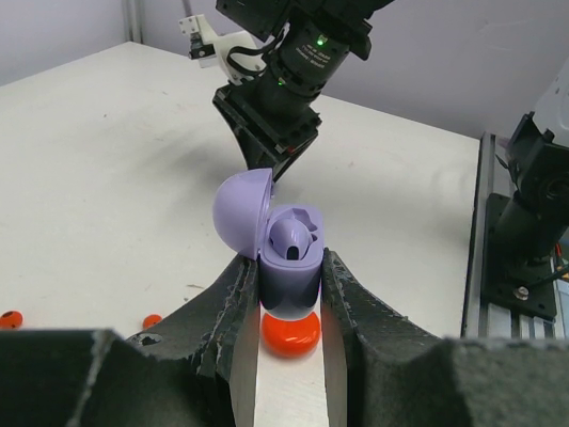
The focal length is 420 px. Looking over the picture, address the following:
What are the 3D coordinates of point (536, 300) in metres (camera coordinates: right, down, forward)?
(0.250, 0.086, 0.408)

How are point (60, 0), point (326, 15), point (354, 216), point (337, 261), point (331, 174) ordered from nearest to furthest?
point (337, 261)
point (326, 15)
point (354, 216)
point (331, 174)
point (60, 0)

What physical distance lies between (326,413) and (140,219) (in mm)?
267

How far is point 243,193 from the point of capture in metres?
0.132

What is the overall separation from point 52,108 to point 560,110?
62.9 cm

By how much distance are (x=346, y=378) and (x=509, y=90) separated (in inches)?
28.64

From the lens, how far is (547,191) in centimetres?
38.3

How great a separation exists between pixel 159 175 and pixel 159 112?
168 millimetres

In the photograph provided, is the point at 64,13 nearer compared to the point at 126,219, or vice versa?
the point at 126,219

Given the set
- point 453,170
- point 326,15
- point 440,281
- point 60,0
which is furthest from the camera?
point 60,0

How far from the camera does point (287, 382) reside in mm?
317

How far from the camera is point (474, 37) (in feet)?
2.111

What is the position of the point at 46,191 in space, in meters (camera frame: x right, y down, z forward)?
(-0.260, -0.024, 0.458)

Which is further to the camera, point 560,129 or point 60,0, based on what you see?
point 60,0

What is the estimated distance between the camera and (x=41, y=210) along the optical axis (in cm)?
43.3

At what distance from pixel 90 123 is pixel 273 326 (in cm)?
41.8

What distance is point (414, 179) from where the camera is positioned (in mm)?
563

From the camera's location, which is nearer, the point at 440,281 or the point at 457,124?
the point at 440,281

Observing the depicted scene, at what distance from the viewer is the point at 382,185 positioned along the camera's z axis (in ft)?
1.787

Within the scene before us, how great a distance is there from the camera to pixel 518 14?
0.606 metres

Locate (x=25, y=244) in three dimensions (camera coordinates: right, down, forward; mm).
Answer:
(-244, 30, 394)

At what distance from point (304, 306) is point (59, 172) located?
44.8 centimetres

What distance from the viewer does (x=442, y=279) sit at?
1.383ft
